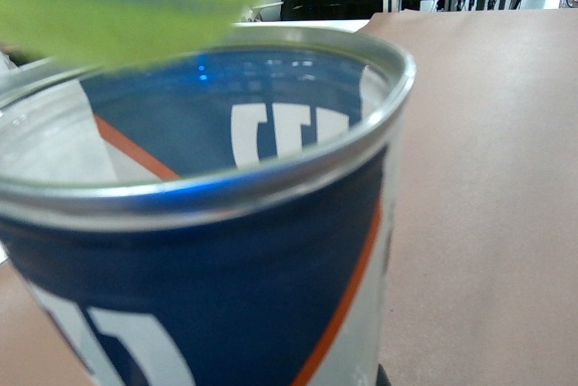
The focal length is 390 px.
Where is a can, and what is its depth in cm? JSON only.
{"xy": [192, 208], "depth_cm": 6.1}
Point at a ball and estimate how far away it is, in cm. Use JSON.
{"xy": [82, 32], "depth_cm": 10.4}
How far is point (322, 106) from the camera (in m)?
0.124
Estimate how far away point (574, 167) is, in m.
0.402
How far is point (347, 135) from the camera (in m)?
0.068
